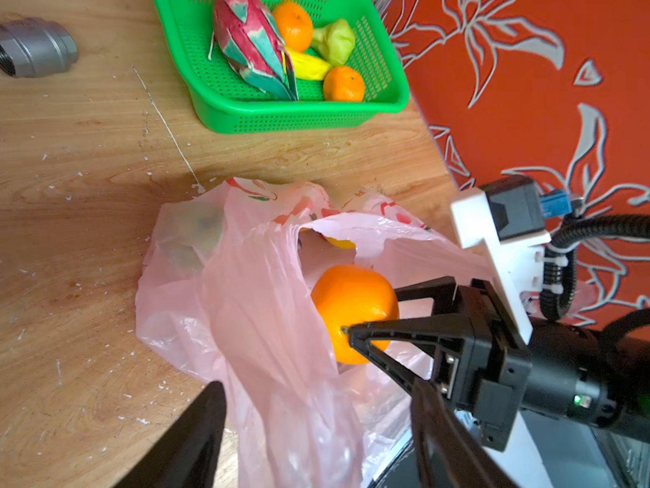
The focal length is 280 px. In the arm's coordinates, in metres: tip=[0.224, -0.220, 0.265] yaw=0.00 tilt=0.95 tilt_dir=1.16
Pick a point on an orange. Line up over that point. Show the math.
Orange: pixel (352, 295)
Where the gripper would land: (202, 368)
Error right in the picture: about 0.082 m
Error up in the picture: about 0.054 m
Picture right, in the arm's axes = (cos(yaw), sin(yaw)) = (cos(0.00), sin(0.00)) = (1.000, 0.000)
Picture up, in the arm's axes = (-sin(yaw), cos(yaw)) = (0.000, 1.000)
Move = error right * picture right + error up * picture up = 0.082 * (1.000, 0.000) + 0.054 * (0.000, 1.000) = (0.082, 0.054) m
Target = tip + move = (0.224, -0.220) + (0.082, 0.054) = (0.306, -0.166) m
Distance to move = sqrt(0.082^2 + 0.054^2) = 0.098 m
Lined up already (within 0.02 m)? 0.098 >= 0.02, so no
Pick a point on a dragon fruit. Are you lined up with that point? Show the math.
Dragon fruit: pixel (250, 42)
Where the gripper would land: (202, 368)
Error right in the picture: about -0.002 m
Error up in the picture: about 0.380 m
Picture right, in the arm's axes = (cos(yaw), sin(yaw)) = (cos(0.00), sin(0.00)) = (1.000, 0.000)
Picture up, in the arm's axes = (-sin(yaw), cos(yaw)) = (0.000, 1.000)
Move = error right * picture right + error up * picture up = -0.002 * (1.000, 0.000) + 0.380 * (0.000, 1.000) = (-0.002, 0.380) m
Target = tip + move = (0.224, -0.220) + (-0.002, 0.380) = (0.222, 0.160) m
Distance to move = sqrt((-0.002)^2 + 0.380^2) = 0.380 m
Lined up (within 0.02 m)? 0.380 >= 0.02, so no
